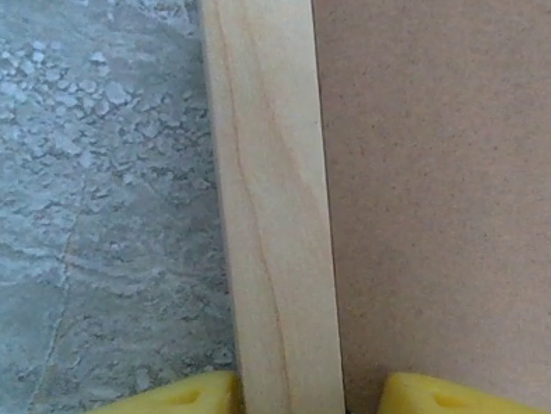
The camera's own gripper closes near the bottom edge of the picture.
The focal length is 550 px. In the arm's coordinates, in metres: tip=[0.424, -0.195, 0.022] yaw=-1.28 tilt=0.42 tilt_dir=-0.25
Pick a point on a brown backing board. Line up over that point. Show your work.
Brown backing board: at (533, 23)
Where the gripper would land: (316, 401)
Offset right in the image ≈ 0.039 m
Offset up in the image ≈ 0.065 m
Image right, in the arm's axes = (cos(yaw), sin(yaw)) = (cos(-1.28), sin(-1.28)) = (0.287, -0.958)
Image up, in the arm's axes = (-sin(yaw), cos(yaw)) = (0.958, 0.287)
Move = offset right × image right + offset up × image up = 0.039 × (0.287, -0.958) + 0.065 × (0.958, 0.287) = (0.073, -0.019) m
Target = tip + move = (0.424, -0.195) + (0.073, -0.019) = (0.497, -0.214) m
Distance to move = √(0.073² + (-0.019)²) = 0.075 m
Lined up to begin with (within 0.02 m)? 0.075 ≥ 0.02, so no
